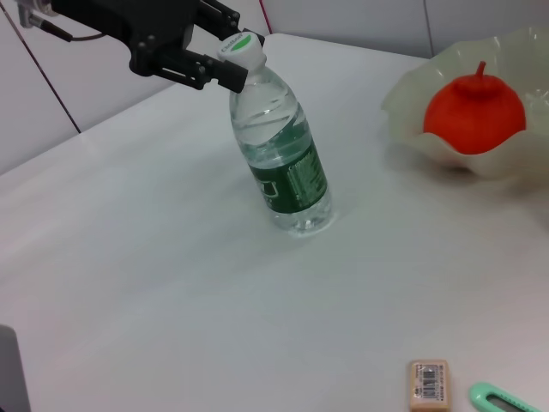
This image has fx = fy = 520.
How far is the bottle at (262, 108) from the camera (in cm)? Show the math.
Actual size ≈ 18.2 cm
Opposite edges: (233, 36), (314, 232)
Size in pixels = √((314 - 233)² + (232 - 36)²) = 212 px
Depth = focal length · actual size / size in pixels = 520 · 18.2 / 212 = 44.6 cm
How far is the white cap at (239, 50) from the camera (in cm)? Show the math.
Actual size ≈ 3.0 cm
Opposite edges: (232, 35), (250, 71)
Size in pixels = √((250 - 232)² + (71 - 35)²) = 40 px
Depth = focal length · actual size / size in pixels = 520 · 3.0 / 40 = 39.0 cm
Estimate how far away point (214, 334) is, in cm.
40.5
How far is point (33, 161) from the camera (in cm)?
85.1
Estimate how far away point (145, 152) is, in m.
0.74
